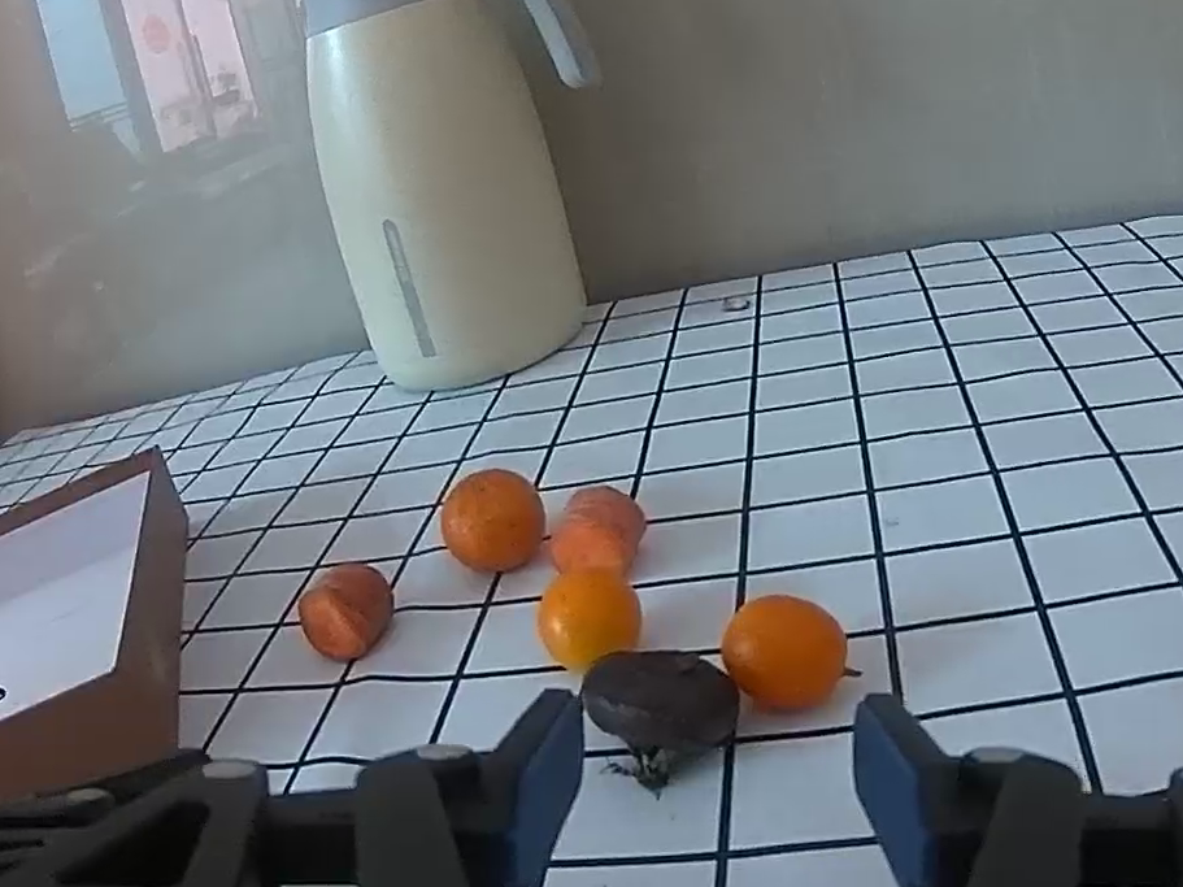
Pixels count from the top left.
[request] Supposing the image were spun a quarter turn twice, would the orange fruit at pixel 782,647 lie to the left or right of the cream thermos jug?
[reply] Left
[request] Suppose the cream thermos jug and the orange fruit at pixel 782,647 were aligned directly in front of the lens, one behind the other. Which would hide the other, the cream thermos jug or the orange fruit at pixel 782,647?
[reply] The orange fruit
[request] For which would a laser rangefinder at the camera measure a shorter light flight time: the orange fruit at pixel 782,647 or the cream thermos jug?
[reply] The orange fruit
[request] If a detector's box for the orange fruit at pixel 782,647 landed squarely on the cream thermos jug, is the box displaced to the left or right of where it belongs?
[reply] Left
